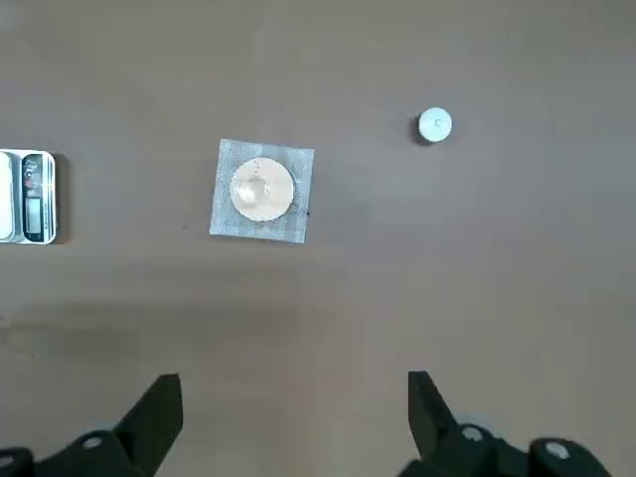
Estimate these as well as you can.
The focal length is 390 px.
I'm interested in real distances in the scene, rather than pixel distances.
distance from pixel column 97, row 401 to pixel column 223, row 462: 9 in
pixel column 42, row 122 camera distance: 24 in
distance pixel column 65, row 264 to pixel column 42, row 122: 9 in
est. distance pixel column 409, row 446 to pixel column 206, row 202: 22 in
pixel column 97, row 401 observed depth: 26 in
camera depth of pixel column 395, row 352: 26 in
